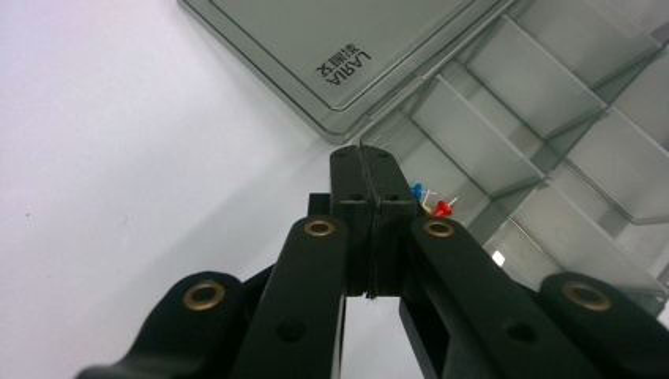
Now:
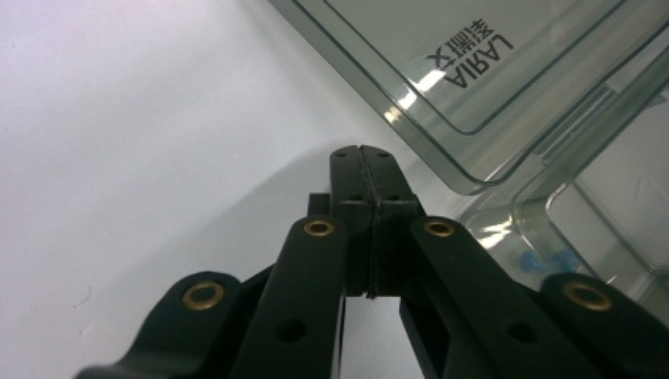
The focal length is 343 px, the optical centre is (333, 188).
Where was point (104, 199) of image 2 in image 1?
[129, 168]
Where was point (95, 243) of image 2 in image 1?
[124, 194]
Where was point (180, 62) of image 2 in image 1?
[171, 86]
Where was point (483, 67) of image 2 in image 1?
[351, 71]
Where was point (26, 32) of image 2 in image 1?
[83, 77]
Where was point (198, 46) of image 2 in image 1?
[181, 76]
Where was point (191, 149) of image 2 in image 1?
[178, 136]
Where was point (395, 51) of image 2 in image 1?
[296, 67]
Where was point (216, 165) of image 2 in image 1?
[194, 144]
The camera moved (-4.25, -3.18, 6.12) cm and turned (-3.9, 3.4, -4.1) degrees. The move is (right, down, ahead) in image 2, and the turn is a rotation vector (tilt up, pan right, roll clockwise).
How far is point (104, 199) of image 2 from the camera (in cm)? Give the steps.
Match in image 1: (129, 168)
Lens distortion: small
Without the rotation = (129, 168) rotated by (3.9, -3.4, 4.1) degrees = (102, 127)
Parallax in y = 127 − 199 = -72 px
Pixels from centre = 127 − 188 = -61 px
Depth = (focal length × move down − pixels from centre × move ahead) ÷ parallax = (343 × (-3.18) − (-61) × 6.12) ÷ (-72) = (-1090.74 − (-373.32)) ÷ (-72) = -717.42 ÷ (-72) = 10.0 cm
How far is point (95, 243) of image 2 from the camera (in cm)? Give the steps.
Match in image 1: (124, 194)
Lens distortion: small
Without the rotation = (124, 194) rotated by (3.9, -3.4, 4.1) degrees = (95, 154)
Parallax in y = 154 − 243 = -89 px
Pixels from centre = 154 − 188 = -34 px
Depth = (focal length × move down − pixels from centre × move ahead) ÷ parallax = (343 × (-3.18) − (-34) × 6.12) ÷ (-89) = (-1090.74 − (-208.08)) ÷ (-89) = -882.66 ÷ (-89) = 9.9 cm
